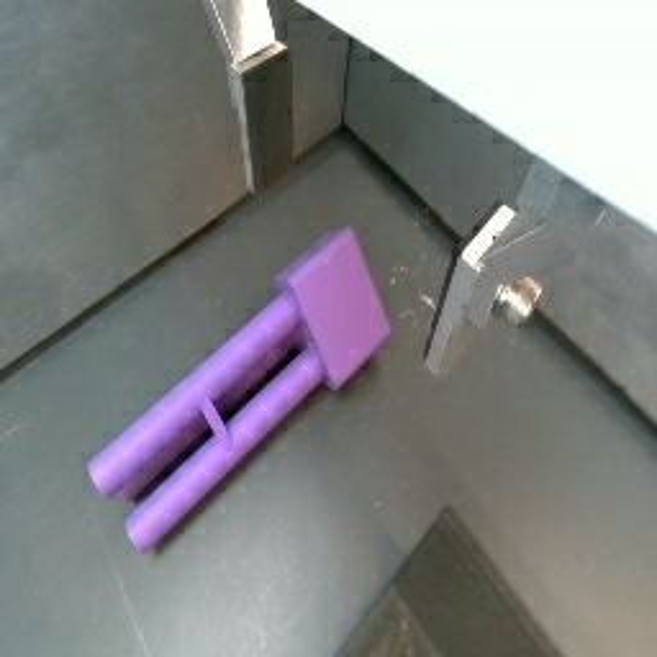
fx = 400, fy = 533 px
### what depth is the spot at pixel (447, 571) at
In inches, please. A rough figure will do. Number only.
7

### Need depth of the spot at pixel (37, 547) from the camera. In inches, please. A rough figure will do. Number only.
8

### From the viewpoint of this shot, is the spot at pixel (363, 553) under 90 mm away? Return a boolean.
False

